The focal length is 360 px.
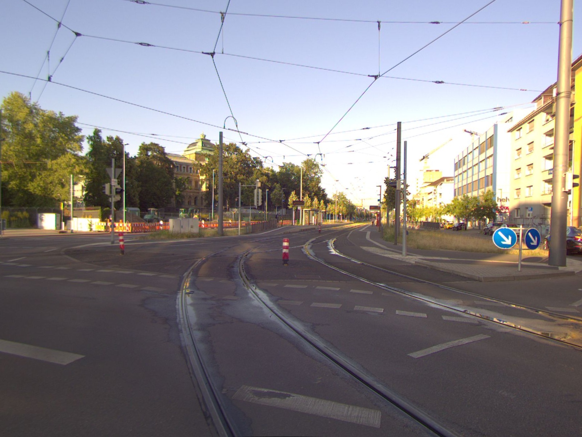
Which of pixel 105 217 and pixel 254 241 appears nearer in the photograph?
pixel 254 241

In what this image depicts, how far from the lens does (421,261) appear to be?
1160 centimetres

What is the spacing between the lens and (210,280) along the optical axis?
843 cm

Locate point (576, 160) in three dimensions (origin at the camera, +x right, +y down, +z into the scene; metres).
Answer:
(24.62, -4.83, 31.61)

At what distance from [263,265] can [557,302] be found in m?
6.87

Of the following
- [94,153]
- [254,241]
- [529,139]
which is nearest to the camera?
[254,241]

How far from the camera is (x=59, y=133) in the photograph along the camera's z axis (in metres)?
60.2

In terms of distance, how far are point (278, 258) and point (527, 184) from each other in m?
48.8

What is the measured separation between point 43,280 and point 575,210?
126 ft

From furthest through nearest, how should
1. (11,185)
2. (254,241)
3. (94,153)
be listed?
1. (94,153)
2. (11,185)
3. (254,241)

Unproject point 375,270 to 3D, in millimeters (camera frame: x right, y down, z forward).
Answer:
(2361, 1391, 10089)

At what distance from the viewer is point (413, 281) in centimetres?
844

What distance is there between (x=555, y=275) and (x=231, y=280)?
332 inches

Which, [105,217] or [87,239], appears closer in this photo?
[87,239]

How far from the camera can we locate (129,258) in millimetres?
11607

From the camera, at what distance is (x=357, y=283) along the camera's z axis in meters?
8.07

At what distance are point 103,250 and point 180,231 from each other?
38.2ft

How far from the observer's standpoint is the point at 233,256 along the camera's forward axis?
12.5 m

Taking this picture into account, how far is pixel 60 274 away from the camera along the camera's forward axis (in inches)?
324

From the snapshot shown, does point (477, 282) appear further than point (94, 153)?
No

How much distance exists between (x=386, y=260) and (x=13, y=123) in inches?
2873

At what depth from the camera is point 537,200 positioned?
1787 inches

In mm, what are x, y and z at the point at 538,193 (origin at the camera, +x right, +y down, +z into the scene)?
(30617, -3016, 45292)
